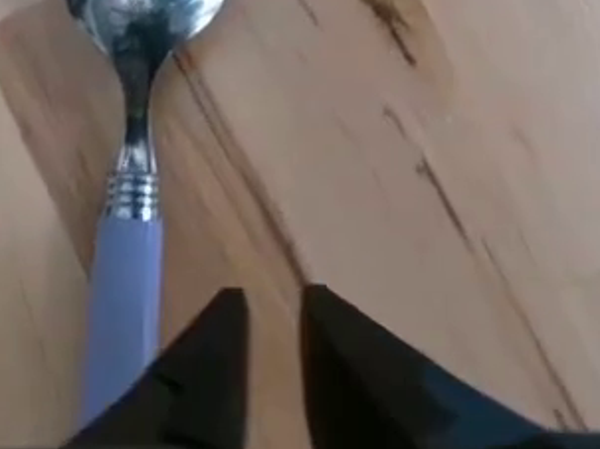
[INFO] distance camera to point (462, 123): 13.5 centimeters
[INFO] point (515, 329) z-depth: 13.8 centimeters
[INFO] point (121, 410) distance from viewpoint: 6.3 centimeters
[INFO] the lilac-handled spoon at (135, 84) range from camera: 11.8 centimeters
